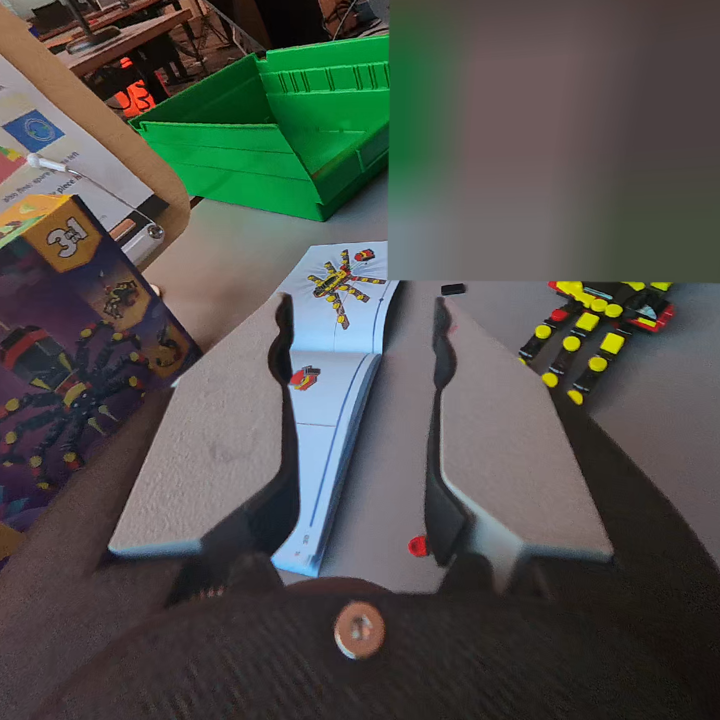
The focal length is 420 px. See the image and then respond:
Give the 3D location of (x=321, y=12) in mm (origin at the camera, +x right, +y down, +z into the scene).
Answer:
(-78, -730, 838)

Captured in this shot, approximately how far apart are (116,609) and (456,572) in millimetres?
46

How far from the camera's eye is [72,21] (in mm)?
4566

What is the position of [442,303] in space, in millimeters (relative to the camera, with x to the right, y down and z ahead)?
(25, -17, 123)

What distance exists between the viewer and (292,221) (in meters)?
0.434

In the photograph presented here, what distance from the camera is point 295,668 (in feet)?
0.160

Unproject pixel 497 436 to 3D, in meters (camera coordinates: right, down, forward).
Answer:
(0.027, 0.014, 0.081)

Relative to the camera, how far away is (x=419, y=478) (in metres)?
0.220

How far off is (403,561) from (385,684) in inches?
6.34

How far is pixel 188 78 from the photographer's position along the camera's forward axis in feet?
13.777

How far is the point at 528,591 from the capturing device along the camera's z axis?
6.4 centimetres

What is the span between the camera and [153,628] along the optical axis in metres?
0.052

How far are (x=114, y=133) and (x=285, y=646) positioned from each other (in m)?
0.422

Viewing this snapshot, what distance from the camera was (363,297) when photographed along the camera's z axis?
0.304 m

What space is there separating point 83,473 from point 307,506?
151 millimetres

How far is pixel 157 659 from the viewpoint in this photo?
0.163 ft
